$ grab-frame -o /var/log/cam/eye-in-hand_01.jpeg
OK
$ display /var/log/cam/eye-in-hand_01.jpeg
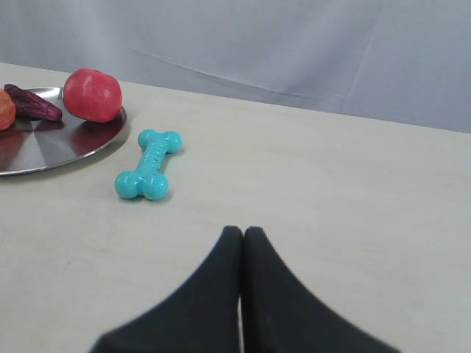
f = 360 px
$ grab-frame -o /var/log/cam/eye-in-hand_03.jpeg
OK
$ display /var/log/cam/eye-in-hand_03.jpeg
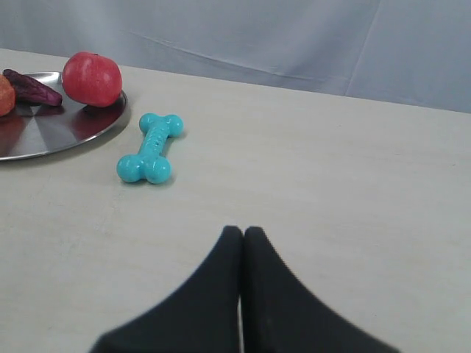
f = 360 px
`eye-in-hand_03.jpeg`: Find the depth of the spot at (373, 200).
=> 421 mm.
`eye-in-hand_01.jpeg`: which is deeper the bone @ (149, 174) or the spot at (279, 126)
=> The spot at (279, 126).
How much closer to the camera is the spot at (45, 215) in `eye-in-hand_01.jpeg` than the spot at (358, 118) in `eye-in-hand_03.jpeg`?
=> 202 mm.
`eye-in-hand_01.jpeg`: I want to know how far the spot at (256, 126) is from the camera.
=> 604 mm.
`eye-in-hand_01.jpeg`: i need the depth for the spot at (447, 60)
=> 917 mm.
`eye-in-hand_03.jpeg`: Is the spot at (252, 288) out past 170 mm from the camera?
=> No.
